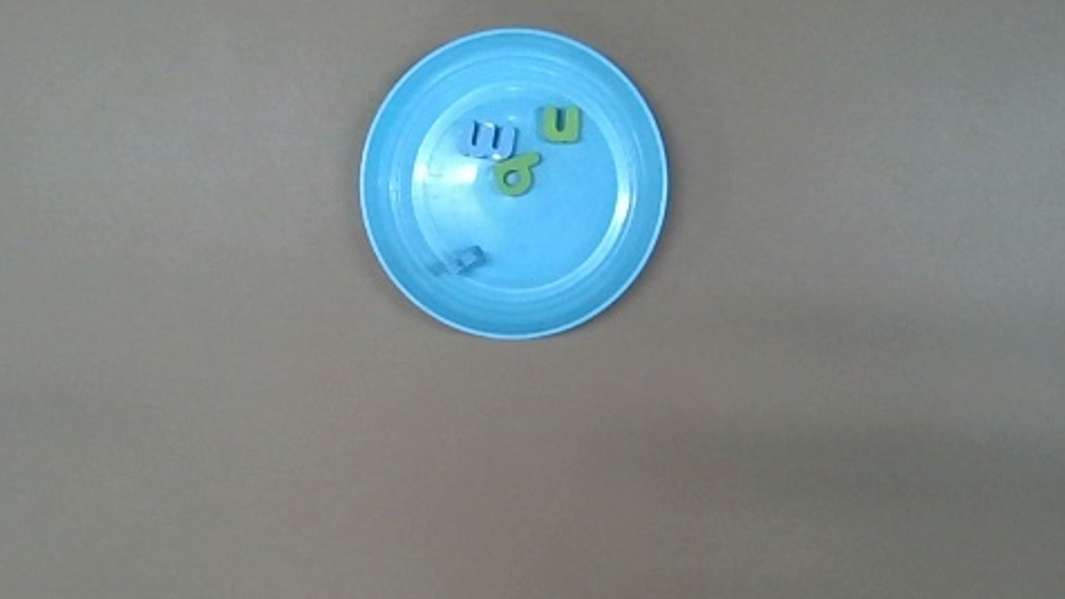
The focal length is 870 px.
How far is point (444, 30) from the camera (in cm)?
57.5
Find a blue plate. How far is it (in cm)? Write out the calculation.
Pixel: (513, 157)
Endpoints: (513, 30), (513, 338)
Size in the image = 338 - 30 = 308 px
Physical size ≈ 19.9 cm
Distance from the camera = focal length * physical size / size in the image = 870 * 19.9 / 308 = 56.2 cm
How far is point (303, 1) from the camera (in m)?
0.579
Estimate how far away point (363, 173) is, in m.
0.567
